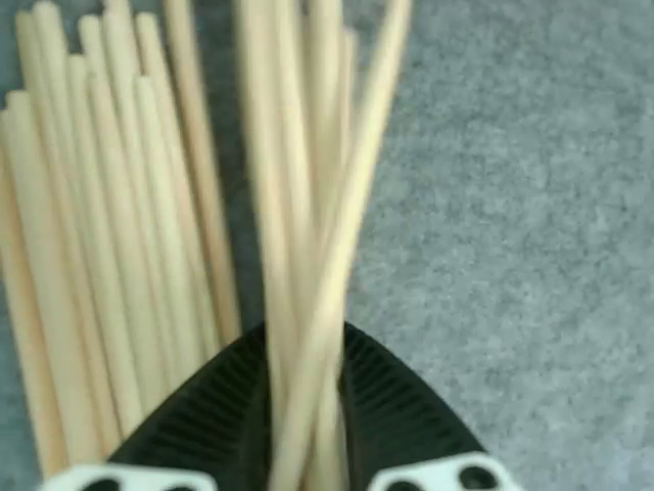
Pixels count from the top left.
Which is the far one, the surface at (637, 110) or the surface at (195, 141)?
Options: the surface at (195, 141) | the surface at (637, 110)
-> the surface at (637, 110)
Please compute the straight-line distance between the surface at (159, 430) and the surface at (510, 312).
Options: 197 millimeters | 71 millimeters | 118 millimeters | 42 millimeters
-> 118 millimeters
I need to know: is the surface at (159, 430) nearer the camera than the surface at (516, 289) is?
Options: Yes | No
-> Yes
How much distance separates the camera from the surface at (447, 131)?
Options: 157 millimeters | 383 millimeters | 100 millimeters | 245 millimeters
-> 157 millimeters
